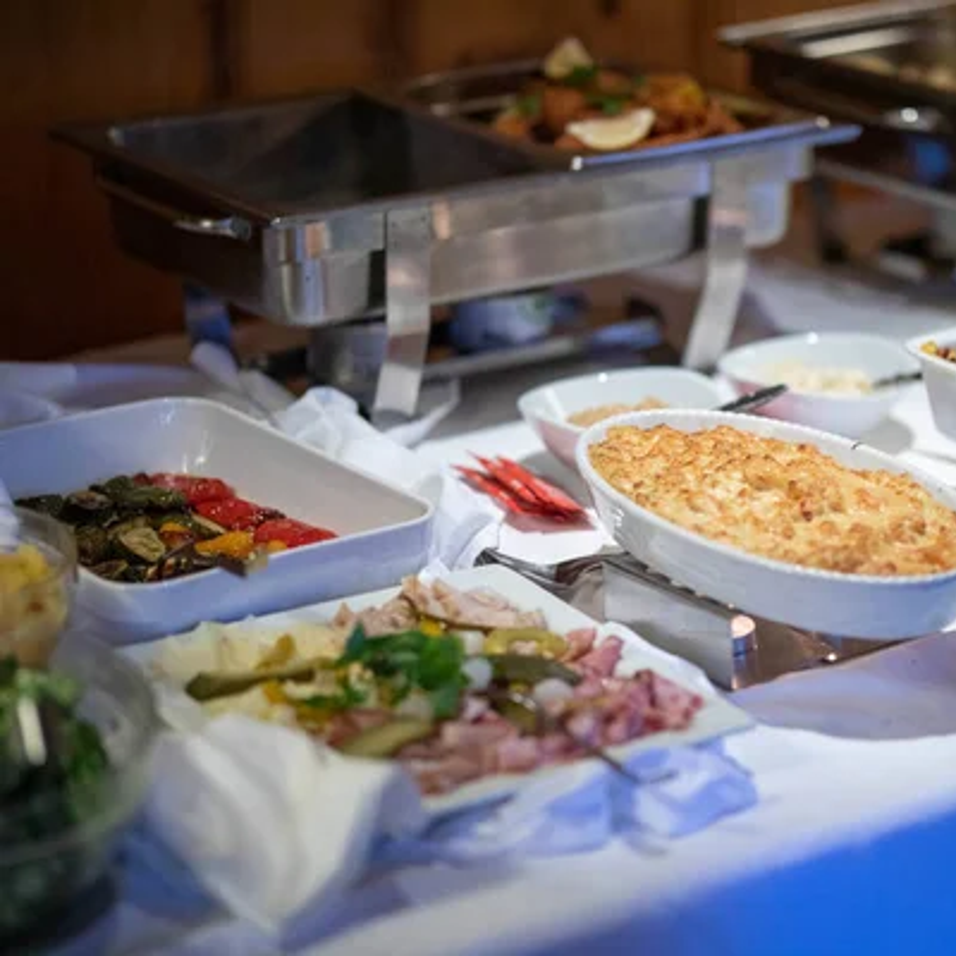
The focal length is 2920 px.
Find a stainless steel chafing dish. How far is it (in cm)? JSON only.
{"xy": [436, 209], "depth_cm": 232.0}
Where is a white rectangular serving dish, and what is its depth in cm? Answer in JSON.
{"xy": [558, 620], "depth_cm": 191.5}
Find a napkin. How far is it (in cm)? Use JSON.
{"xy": [376, 816], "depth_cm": 165.9}
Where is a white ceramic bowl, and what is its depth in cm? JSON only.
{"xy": [785, 579], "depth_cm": 184.3}
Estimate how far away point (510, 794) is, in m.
1.730
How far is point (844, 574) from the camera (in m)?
1.840
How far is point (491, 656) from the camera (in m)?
1.832
